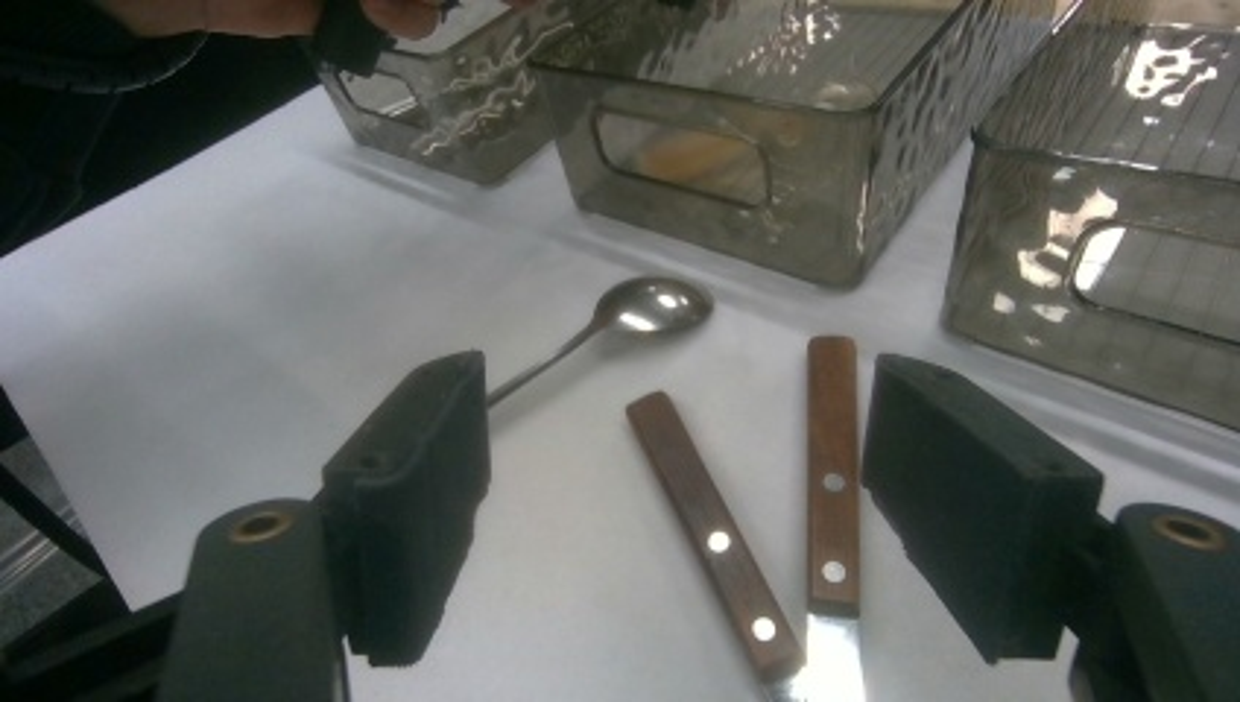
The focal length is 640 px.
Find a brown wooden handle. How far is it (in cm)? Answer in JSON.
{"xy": [776, 656], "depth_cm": 15.7}
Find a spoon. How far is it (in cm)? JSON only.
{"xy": [653, 305], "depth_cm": 25.5}
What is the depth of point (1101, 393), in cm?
19.8
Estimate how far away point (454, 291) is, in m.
0.301
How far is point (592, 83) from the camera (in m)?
0.253
